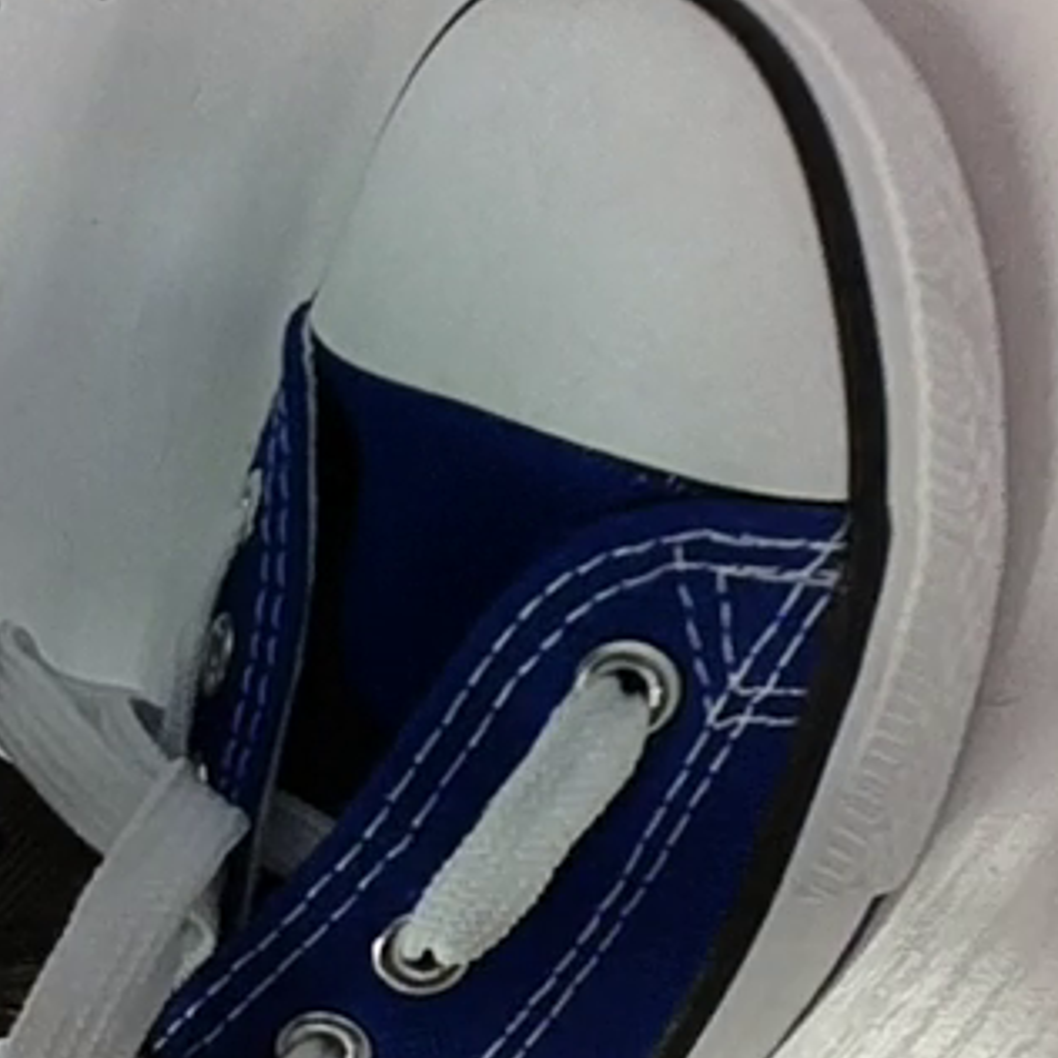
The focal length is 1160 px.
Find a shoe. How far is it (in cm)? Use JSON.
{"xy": [557, 765], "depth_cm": 10.0}
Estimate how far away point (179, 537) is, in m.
0.22
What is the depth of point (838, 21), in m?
0.10
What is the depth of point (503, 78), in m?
0.11
